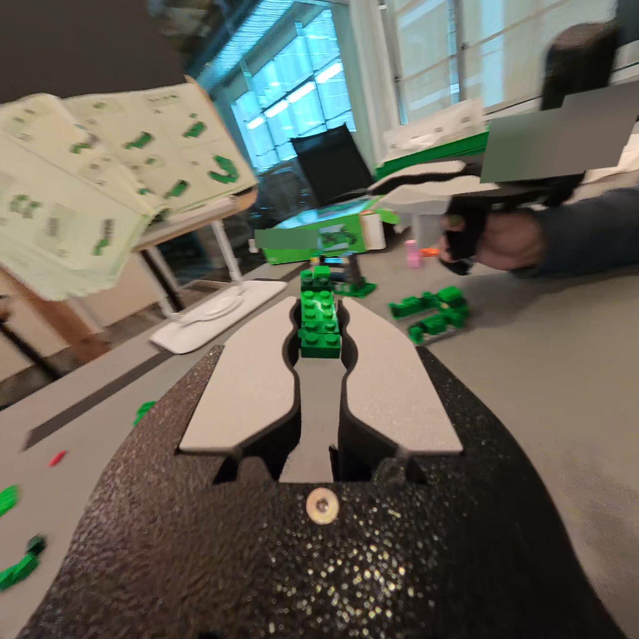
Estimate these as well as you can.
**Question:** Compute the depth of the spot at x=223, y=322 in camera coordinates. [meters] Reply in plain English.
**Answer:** The spot at x=223, y=322 lies at roughly 0.437 m from the camera.

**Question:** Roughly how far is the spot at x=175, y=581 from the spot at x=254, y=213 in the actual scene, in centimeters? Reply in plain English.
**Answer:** The straight-line distance between the spot at x=175, y=581 and the spot at x=254, y=213 is 401.6 cm.

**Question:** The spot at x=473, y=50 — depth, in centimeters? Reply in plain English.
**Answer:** The distance between the lens and the spot at x=473, y=50 is 314.0 cm.

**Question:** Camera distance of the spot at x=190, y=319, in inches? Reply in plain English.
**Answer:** The spot at x=190, y=319 is at a depth of 19.3 in.

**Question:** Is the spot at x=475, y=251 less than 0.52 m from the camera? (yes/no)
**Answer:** Yes

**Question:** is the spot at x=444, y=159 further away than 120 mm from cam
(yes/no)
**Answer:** Yes

